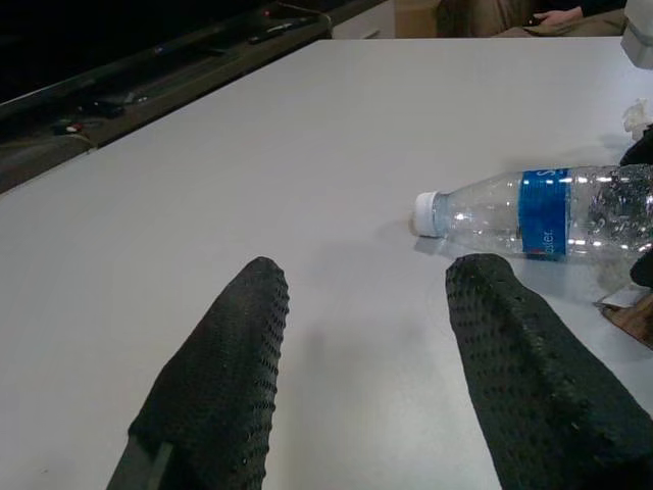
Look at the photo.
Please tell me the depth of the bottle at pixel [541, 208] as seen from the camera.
Around 23.8 centimetres

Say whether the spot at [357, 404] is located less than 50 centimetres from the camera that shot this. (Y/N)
Y

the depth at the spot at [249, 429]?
Around 6.6 centimetres

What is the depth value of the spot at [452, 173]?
Around 36.7 centimetres

